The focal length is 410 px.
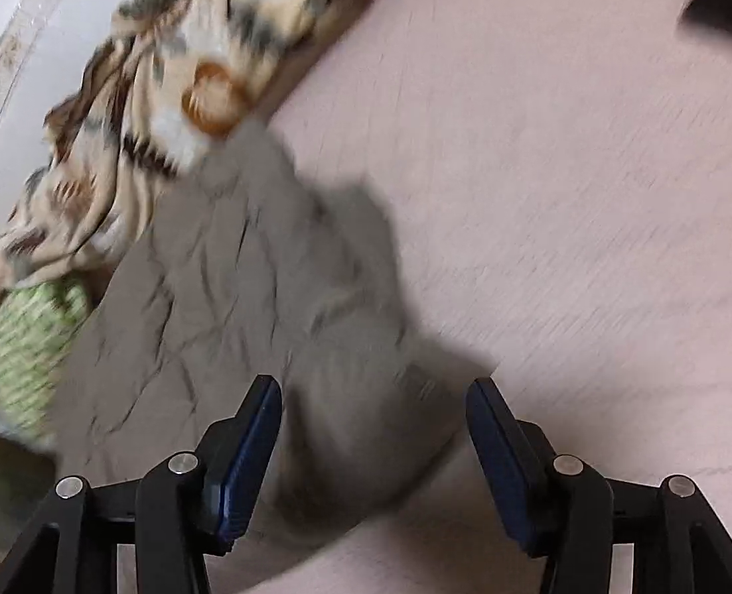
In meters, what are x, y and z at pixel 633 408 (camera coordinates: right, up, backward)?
(0.107, -0.046, -0.134)

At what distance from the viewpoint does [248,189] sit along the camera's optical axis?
0.238 metres

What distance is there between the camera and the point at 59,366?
643 millimetres

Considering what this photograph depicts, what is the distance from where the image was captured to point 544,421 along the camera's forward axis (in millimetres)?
160

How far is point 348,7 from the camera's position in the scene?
0.489 metres

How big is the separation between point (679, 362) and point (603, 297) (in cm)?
4.7

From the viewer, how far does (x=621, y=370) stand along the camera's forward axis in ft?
0.469

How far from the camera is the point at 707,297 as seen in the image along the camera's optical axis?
12.4 cm

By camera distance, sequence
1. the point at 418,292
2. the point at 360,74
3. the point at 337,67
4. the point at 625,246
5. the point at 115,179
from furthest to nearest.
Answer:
the point at 115,179, the point at 337,67, the point at 360,74, the point at 418,292, the point at 625,246

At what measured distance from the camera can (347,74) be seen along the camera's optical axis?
43.3 centimetres

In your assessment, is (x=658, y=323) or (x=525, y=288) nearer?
(x=658, y=323)

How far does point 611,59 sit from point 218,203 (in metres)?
0.279

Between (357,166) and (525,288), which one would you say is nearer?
(525,288)

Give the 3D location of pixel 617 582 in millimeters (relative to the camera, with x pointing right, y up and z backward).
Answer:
(99, -116, -110)

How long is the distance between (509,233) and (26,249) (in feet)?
2.530

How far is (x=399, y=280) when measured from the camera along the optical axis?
25.4 centimetres

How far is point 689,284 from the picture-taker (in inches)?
5.16

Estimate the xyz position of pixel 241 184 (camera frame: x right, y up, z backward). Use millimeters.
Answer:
(-81, 72, -248)

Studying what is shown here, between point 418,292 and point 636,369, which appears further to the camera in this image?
point 418,292

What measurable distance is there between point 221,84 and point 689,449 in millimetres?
622

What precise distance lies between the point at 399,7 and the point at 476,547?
0.553 m

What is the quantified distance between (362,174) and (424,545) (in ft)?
0.901

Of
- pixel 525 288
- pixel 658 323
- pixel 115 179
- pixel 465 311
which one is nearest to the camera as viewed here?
pixel 658 323
